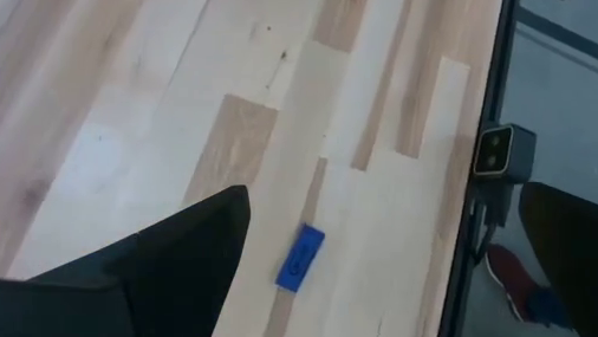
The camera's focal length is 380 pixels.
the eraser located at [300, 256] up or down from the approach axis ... down
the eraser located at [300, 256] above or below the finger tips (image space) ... below
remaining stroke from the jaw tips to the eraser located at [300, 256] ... 152 millimetres
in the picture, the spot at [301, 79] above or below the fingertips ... above
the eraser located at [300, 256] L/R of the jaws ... left
